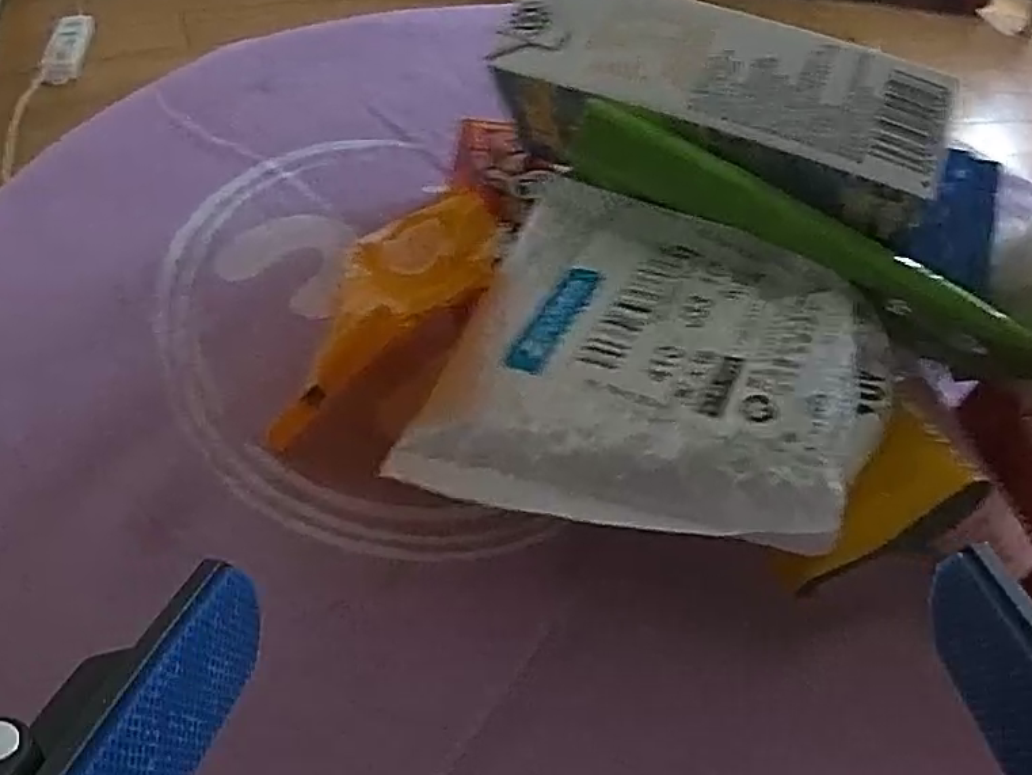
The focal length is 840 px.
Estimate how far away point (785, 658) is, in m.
0.200
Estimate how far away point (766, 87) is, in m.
0.196
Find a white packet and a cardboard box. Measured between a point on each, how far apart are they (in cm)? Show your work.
White packet: at (657, 369), depth ≈ 17.9 cm
Cardboard box: at (837, 124), depth ≈ 19.1 cm
Offset in the image plane ≈ 7.3 cm
Depth offset = 19.1 - 17.9 = 1.2 cm
Straight-line distance = sqrt(offset in the image plane^2 + depth offset^2) = sqrt(7.3^2 + 1.2^2) = 7.4 cm
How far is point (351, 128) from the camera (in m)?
0.280
